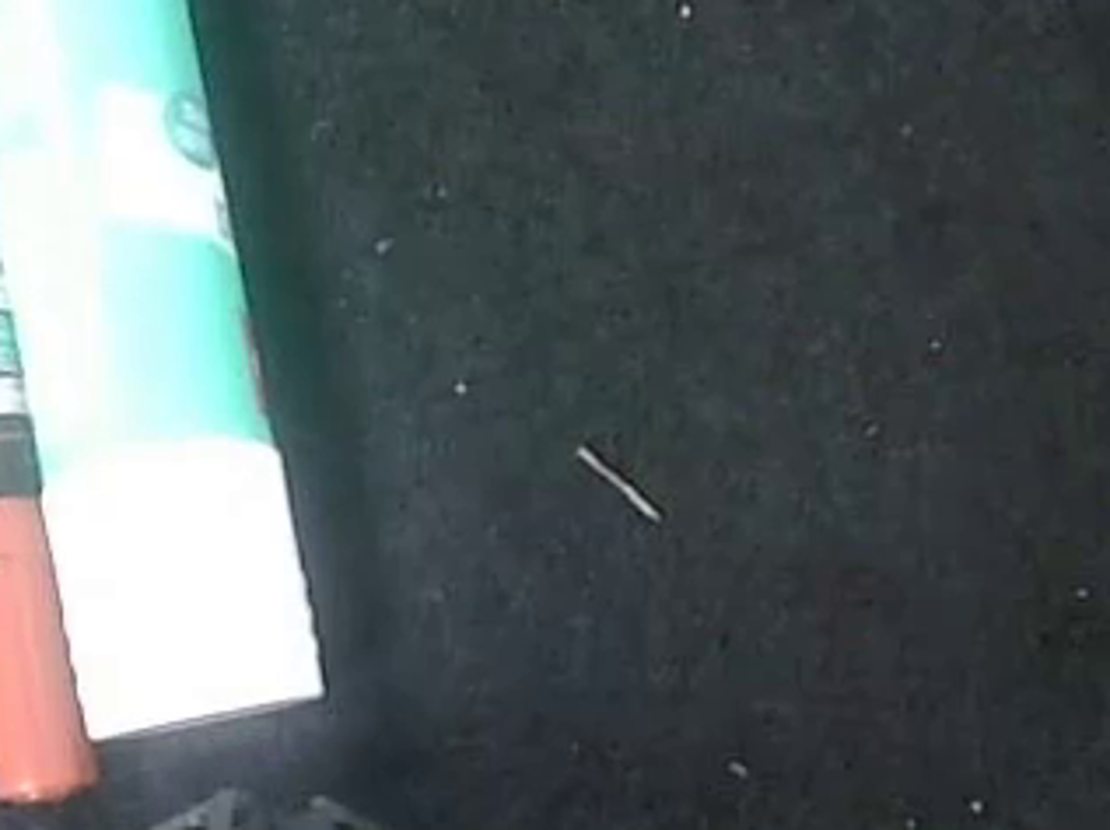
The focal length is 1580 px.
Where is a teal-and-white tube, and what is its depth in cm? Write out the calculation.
Location: (166, 478)
Opposite edges: (8, 277), (229, 236)
Size in pixels = sqrt((229 - 8)^2 + (277 - 236)^2) = 225 px
Real size ≈ 1.9 cm
Distance from the camera = focal length * real size / size in pixels = 1580 * 1.9 / 225 = 13.3 cm
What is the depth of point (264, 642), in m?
0.127
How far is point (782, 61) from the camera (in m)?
0.144
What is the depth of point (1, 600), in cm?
13.1
